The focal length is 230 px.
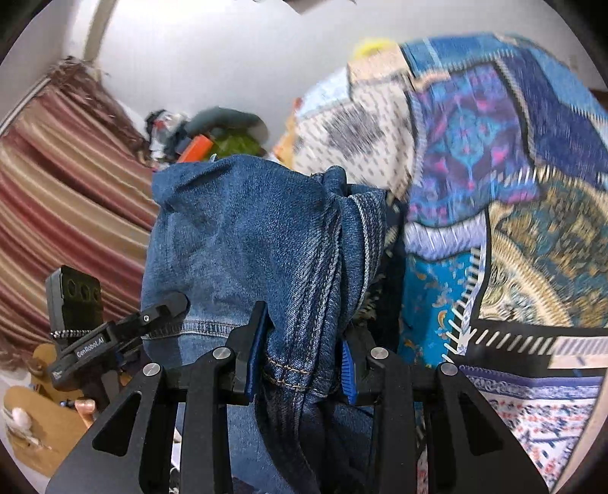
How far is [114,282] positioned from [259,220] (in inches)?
64.41

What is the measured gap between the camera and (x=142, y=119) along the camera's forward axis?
1.446m

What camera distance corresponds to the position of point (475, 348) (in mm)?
116

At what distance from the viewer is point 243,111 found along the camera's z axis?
1.334m

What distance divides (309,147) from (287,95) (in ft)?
3.585

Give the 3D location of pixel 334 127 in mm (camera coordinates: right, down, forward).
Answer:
(65, -212, 362)

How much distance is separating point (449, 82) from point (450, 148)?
0.139m

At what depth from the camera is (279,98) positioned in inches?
47.49

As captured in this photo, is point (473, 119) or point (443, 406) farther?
point (473, 119)

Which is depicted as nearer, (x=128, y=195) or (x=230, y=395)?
(x=230, y=395)

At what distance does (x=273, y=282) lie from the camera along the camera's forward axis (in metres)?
0.108

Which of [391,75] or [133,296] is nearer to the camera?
[391,75]

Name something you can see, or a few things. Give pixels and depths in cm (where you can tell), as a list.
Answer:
- striped curtain (68,213)
- patchwork bedspread (513,213)
- jeans (258,243): 11.8 cm

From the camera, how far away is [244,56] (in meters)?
0.962

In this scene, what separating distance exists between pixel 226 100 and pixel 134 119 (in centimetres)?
91.7

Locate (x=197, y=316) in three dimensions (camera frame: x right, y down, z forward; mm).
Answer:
(-71, 47, 151)

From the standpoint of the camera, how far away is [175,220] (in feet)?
0.573

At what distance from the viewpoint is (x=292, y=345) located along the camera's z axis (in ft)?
0.303
